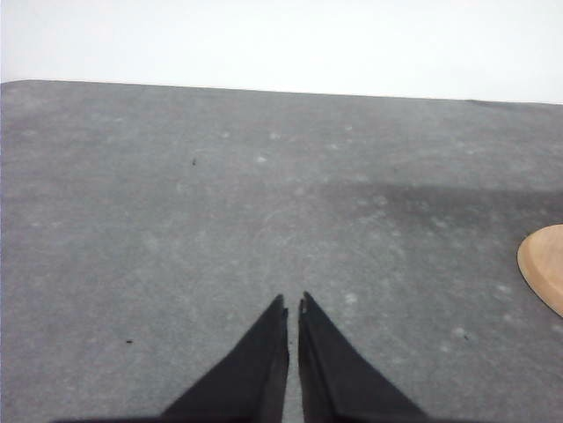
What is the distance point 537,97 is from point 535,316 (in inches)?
23.27

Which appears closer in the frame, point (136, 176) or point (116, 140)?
point (136, 176)

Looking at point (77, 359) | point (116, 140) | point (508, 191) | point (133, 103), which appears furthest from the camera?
point (133, 103)

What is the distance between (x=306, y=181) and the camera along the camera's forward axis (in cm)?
44.2

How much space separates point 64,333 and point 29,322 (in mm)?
26

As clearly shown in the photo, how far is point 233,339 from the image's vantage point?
26.0 centimetres

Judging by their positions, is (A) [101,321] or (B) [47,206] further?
(B) [47,206]

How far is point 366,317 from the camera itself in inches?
11.15

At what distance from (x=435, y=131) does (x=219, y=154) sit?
0.323 meters

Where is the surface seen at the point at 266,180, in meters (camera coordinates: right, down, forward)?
(-0.029, -0.034, 0.439)

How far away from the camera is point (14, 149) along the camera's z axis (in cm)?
45.9

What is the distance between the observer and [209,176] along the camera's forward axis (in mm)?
437

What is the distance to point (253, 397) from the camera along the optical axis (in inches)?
2.91

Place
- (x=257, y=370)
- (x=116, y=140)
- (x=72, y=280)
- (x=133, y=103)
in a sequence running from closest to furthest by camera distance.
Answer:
(x=257, y=370) → (x=72, y=280) → (x=116, y=140) → (x=133, y=103)

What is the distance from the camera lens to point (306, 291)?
0.300 m

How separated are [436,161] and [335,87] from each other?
0.273 metres

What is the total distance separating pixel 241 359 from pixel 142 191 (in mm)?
349

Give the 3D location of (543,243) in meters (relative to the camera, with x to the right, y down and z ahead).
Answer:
(0.219, 0.029, 0.352)

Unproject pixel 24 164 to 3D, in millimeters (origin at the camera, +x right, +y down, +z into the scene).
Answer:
(-289, -50, 432)

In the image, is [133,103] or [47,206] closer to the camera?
[47,206]

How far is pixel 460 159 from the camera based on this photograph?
1.697ft

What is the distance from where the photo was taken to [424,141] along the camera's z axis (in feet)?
1.842

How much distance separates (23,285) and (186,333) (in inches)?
5.08
